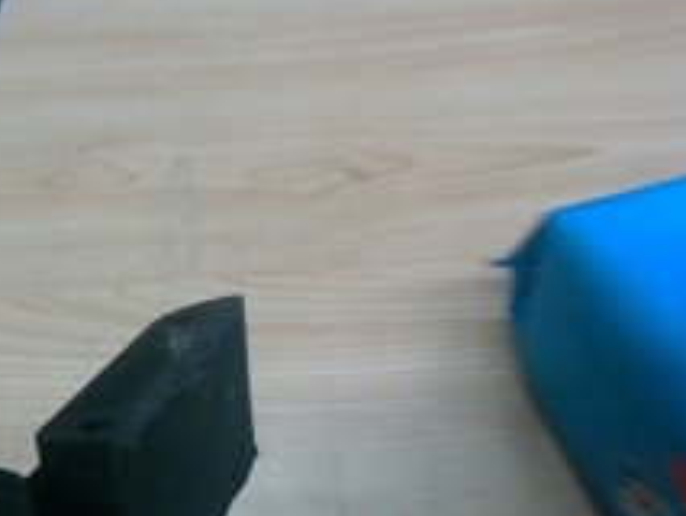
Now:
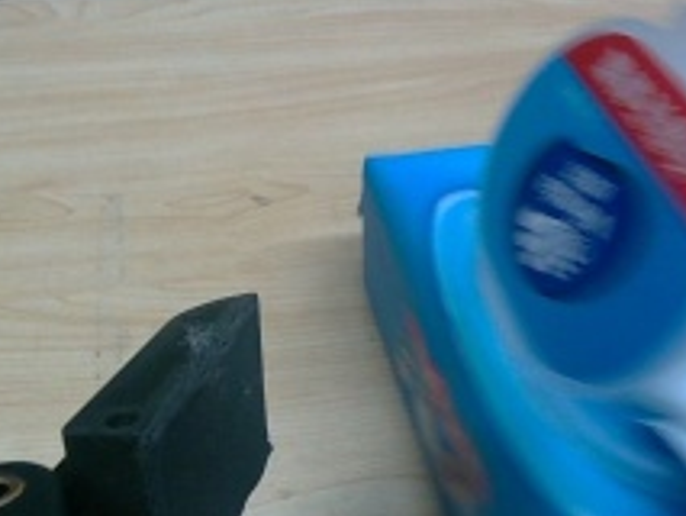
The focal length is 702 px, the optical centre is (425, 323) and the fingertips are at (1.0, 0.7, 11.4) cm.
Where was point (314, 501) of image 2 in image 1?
out of view
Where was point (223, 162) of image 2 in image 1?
[313, 124]
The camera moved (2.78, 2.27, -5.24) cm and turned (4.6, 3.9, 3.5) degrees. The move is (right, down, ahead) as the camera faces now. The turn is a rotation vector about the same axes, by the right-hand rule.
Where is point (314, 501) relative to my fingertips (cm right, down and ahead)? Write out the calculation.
In image 1: out of view, so can't triangulate
Depth ≈ 22.1 cm
Right of the camera = (x − centre x) × depth / focal length = (314 − 425) × 22.1 / 702 = -3.5 cm
Down from the camera = (y − centre y) × depth / focal length = (501 − 323) × 22.1 / 702 = 5.6 cm
Offset = (right, down, depth) − fingertips = (-3.5, 5.6, 22.1) − (1.0, 0.7, 11.4) = (-4.5, 4.9, 10.7) cm
If I closed now, would that point be between the fingertips? no
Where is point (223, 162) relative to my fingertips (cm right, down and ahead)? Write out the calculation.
In image 1: (313, 124)
Lens distortion: small
Without the rotation = (313, 124) rotated by (-4.6, -3.9, -3.5) degrees = (256, 190)
Disparity in x = 256 − 223 = 33 px
Pixels from centre = 256 − 425 = -169 px
Depth = (focal length × move right − pixels from centre × move ahead) / disparity = (702 × 2.78 − (-169) × (-5.24)) / 33 = (1951.56 − 885.56) / 33 = 1066 / 33 = 32.3 cm
Right of the camera = (x − centre x) × depth / focal length = (223 − 425) × 32.3 / 702 = -9.3 cm
Down from the camera = (y − centre y) × depth / focal length = (162 − 323) × 32.3 / 702 = -7.4 cm
Offset = (right, down, depth) − fingertips = (-9.3, -7.4, 32.3) − (1.0, 0.7, 11.4) = (-10.3, -8.1, 20.9) cm
If I closed now, would that point be between the fingertips? no
